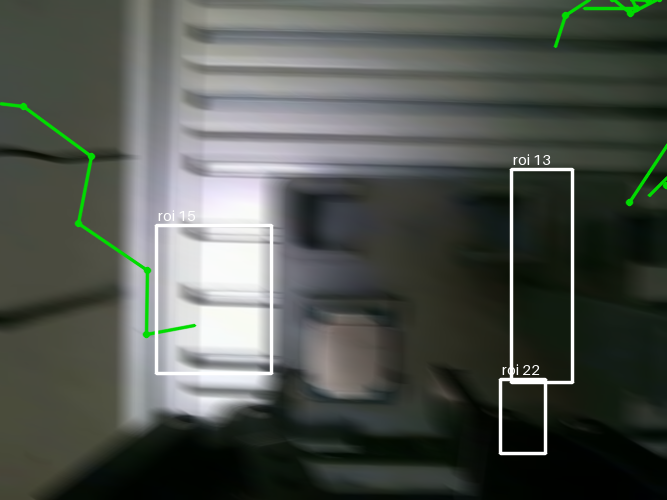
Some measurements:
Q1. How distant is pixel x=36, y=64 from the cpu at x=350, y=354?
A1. The direct distance between the cpu at x=350, y=354 and pixel x=36, y=64 works out to 50.6 inches.

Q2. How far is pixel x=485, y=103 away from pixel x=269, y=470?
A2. A straight line from pixel x=485, y=103 to pixel x=269, y=470 would be 9.3 inches long.

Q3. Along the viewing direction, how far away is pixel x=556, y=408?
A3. The distance from the camera to pixel x=556, y=408 is 9.7 inches.

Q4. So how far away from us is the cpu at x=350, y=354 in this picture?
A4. The distance from the camera to the cpu at x=350, y=354 is 9.1 inches.

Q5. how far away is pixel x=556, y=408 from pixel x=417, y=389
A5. Going straight from pixel x=417, y=389 to pixel x=556, y=408 covers 3.4 inches.

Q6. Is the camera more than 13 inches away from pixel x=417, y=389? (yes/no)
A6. No

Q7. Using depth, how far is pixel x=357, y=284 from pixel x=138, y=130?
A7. Pixel x=357, y=284 and pixel x=138, y=130 are 6.4 inches apart.

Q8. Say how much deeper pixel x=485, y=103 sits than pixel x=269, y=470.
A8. Depth-wise, pixel x=485, y=103 exceeds pixel x=269, y=470 by 6.5 inches.

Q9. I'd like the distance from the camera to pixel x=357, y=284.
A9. Pixel x=357, y=284 sits 9.6 inches from the camera.

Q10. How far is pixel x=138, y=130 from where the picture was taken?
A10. Pixel x=138, y=130 lies at roughly 9.8 inches from the camera.

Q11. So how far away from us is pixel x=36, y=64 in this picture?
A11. The photo places pixel x=36, y=64 at a depth of 42.3 inches.

